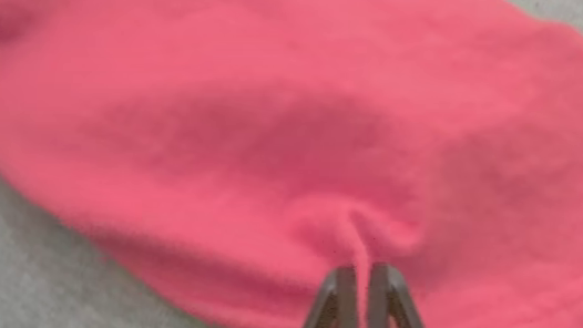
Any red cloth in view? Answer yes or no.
Yes.
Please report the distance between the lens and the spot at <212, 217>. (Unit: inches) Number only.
4.7
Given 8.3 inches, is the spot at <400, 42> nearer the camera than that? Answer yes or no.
Yes.
